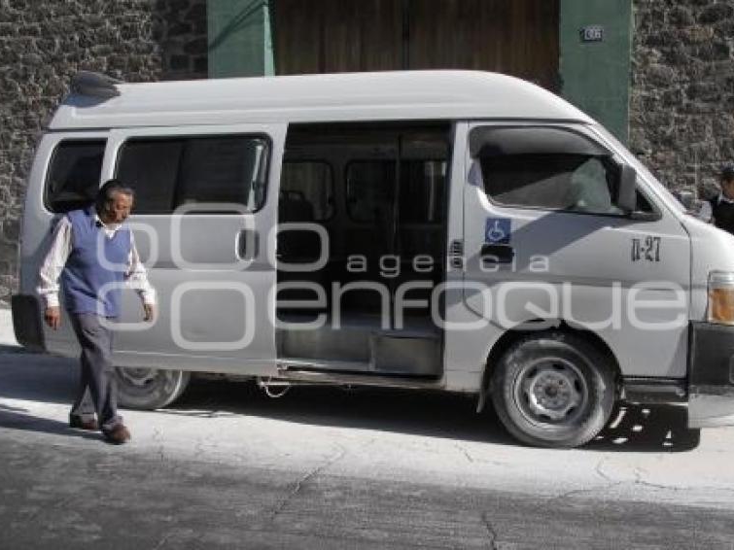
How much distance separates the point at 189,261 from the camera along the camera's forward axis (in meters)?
6.50

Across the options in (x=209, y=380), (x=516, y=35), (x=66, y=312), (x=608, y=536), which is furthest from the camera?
(x=516, y=35)

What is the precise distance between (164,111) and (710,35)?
21.1ft

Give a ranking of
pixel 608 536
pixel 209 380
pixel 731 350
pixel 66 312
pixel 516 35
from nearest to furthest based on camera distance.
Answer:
1. pixel 608 536
2. pixel 731 350
3. pixel 66 312
4. pixel 209 380
5. pixel 516 35

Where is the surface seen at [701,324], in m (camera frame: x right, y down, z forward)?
(2.09, 0.31, 5.53)

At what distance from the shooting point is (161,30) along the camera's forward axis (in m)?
12.0

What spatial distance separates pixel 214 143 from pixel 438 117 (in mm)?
1692

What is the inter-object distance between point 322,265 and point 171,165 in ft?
4.62

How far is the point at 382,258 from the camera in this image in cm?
770

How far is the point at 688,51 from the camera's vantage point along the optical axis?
9.97 m

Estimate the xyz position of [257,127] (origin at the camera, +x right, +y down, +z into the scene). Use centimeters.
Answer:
(-79, -106, 639)

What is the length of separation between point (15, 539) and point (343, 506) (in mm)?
1646

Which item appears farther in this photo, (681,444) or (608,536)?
(681,444)

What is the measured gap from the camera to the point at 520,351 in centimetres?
589

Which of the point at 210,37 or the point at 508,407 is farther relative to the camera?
the point at 210,37

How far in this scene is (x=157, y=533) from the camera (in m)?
4.34

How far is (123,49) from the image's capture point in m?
12.2

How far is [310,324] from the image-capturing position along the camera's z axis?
6.55m

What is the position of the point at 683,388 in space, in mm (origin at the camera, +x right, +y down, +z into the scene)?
(2003, 716, 5603)

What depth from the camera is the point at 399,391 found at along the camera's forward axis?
7725 mm

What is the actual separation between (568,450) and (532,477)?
2.08 feet

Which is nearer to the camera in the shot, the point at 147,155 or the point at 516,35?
the point at 147,155

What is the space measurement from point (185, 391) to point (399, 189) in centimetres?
259
